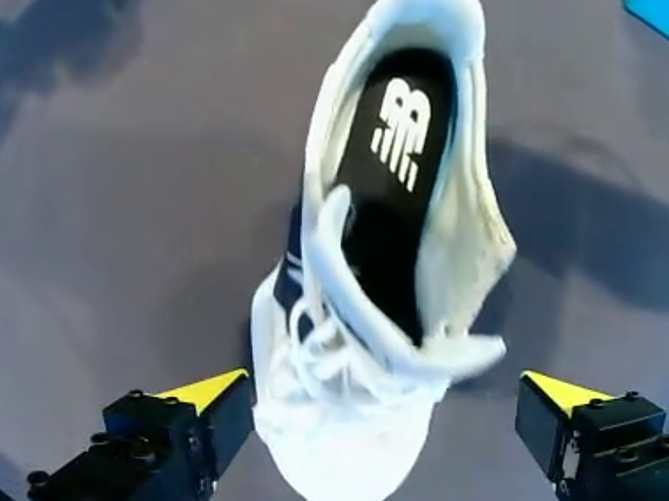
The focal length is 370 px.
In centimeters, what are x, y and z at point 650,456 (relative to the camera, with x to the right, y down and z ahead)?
(6.5, 4.6, 4.8)

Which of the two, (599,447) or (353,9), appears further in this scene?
(353,9)

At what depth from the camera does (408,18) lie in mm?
133

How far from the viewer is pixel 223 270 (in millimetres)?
230

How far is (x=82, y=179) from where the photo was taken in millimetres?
224

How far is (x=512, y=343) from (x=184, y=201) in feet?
0.808

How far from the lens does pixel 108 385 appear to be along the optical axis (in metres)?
0.227

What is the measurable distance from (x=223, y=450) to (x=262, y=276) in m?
0.146

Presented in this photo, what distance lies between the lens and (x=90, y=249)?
0.225 m

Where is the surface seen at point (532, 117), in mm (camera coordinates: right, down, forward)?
(146, -101, 237)

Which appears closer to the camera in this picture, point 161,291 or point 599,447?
point 599,447

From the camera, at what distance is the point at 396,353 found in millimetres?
124

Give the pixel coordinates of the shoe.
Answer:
(382, 323)

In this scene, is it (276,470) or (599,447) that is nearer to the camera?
(599,447)

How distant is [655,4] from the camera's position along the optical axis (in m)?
0.207

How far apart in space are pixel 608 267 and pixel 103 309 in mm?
389

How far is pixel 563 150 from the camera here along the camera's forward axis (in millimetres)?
239

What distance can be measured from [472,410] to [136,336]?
0.797ft
